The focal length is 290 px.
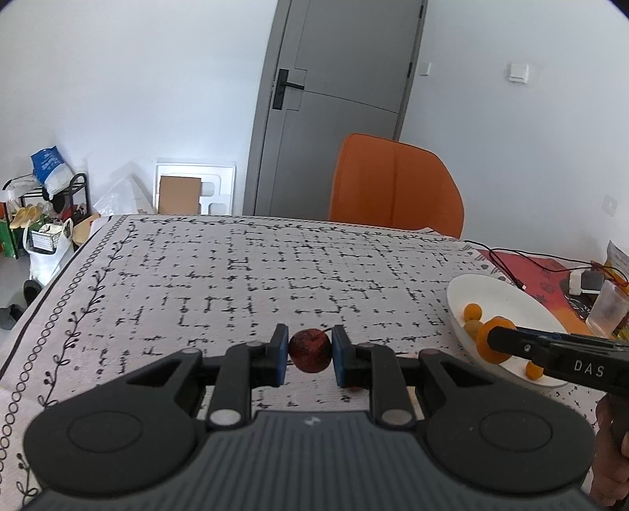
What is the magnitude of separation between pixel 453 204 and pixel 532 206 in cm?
35.6

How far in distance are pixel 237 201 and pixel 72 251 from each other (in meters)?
1.012

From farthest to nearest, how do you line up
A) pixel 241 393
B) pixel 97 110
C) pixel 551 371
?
pixel 97 110, pixel 551 371, pixel 241 393

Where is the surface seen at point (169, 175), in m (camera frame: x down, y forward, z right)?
(-0.482, 1.442, -0.795)

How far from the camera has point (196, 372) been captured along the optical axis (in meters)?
0.084

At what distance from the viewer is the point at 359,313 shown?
1.001 ft

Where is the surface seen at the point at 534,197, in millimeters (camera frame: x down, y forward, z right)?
(-232, 807, 798)

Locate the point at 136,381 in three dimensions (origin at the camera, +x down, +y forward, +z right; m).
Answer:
(0.035, 0.070, -0.052)

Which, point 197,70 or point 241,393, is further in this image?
point 197,70

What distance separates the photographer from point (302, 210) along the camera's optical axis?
5.838 ft

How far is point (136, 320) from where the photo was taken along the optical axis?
0.233 metres

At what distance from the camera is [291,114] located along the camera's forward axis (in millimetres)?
1468

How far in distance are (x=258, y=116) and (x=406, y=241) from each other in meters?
1.274

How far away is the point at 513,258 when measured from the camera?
594 mm

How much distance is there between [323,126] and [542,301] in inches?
57.02

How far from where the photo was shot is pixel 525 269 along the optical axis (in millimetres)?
554

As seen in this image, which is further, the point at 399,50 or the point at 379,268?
the point at 399,50

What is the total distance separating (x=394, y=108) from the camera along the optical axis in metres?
1.571

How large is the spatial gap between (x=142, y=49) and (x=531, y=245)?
6.650 ft

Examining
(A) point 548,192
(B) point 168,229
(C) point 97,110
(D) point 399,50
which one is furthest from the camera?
(D) point 399,50

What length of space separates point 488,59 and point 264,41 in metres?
1.129

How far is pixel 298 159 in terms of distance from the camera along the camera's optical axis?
1613mm
